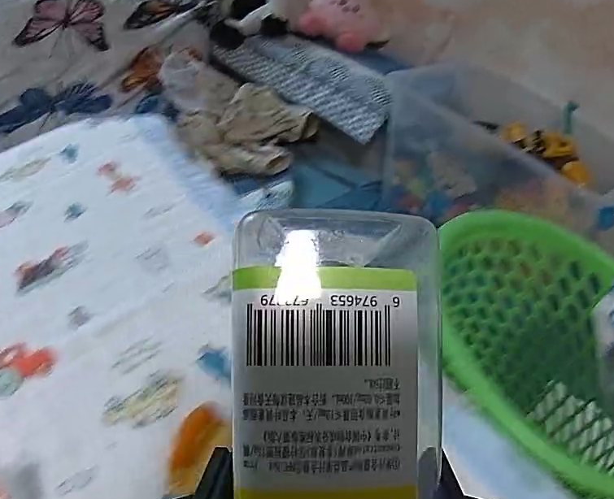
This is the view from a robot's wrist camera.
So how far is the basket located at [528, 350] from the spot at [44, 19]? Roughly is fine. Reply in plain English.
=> From the basket located at [528, 350] to the spot at [44, 19] it is 108 cm.
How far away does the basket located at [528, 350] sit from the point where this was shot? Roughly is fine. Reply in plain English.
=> In camera coordinates, the basket located at [528, 350] has a depth of 49 cm.
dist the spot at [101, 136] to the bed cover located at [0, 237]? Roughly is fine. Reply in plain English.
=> Straight-line distance, the spot at [101, 136] to the bed cover located at [0, 237]: 17 cm.
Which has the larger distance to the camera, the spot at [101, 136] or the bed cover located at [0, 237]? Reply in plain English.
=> Of the spot at [101, 136] and the bed cover located at [0, 237], the one with the larger depth is the spot at [101, 136].
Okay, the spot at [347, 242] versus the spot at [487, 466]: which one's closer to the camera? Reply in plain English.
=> Comparing the spot at [347, 242] with the spot at [487, 466], the nearer to the camera is the spot at [347, 242].
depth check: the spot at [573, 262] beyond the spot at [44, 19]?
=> Nope.
